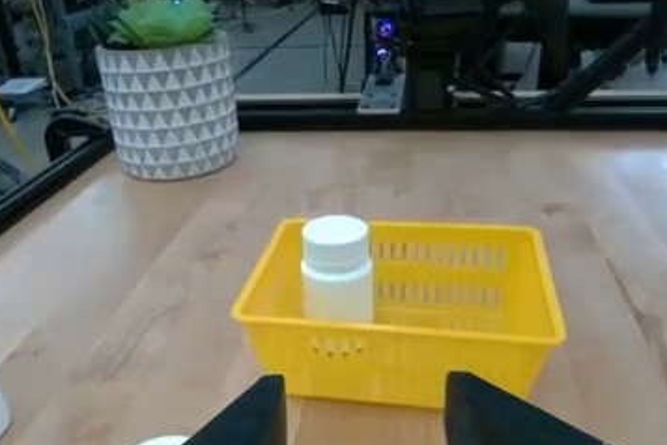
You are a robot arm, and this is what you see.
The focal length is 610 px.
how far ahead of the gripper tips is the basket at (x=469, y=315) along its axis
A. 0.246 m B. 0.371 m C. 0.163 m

A

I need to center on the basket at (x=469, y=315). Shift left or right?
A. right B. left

A

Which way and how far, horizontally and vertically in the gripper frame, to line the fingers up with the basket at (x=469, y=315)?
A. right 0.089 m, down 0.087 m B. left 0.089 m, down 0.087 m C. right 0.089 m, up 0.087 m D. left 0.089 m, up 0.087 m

A

